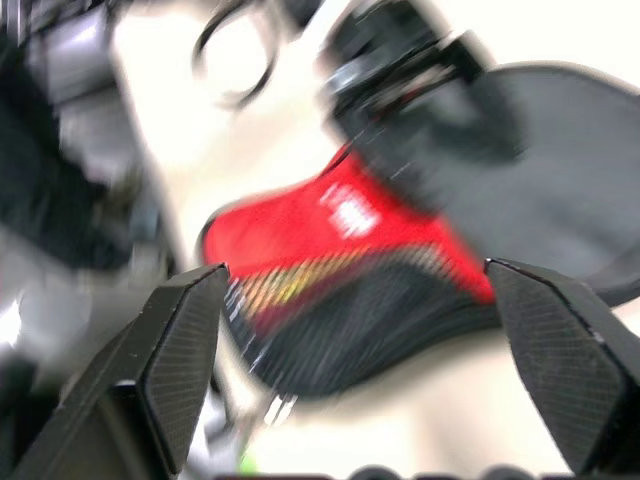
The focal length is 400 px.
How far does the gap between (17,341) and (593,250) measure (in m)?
0.422

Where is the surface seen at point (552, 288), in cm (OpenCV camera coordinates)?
(4.7, 1.0, 7.7)

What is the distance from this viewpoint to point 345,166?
0.222 meters

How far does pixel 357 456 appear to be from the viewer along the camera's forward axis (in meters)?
0.176

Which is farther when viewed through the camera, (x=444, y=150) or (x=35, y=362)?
(x=35, y=362)

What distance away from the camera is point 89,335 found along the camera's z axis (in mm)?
353

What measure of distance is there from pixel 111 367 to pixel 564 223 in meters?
0.227

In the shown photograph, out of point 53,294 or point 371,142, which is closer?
point 371,142

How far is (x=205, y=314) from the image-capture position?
8.5 centimetres

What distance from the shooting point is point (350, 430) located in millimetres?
181

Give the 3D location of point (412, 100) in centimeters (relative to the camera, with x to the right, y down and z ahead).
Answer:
(5.9, -8.4, 24.1)

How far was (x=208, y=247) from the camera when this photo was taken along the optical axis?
218 millimetres

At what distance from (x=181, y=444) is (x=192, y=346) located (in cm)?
1.8

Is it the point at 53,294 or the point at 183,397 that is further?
the point at 53,294

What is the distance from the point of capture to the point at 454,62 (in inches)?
8.97

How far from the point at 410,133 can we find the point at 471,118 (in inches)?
1.49

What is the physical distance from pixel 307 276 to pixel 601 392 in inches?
5.83

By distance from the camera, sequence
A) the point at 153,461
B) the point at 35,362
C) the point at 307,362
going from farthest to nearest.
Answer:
the point at 35,362 > the point at 307,362 > the point at 153,461

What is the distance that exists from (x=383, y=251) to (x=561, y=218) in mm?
102

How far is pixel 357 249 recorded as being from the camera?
0.204 meters

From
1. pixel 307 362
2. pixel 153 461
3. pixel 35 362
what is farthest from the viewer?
pixel 35 362

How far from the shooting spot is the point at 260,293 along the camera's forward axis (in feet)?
0.657

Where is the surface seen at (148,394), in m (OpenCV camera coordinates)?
(-0.026, 0.024, 0.061)
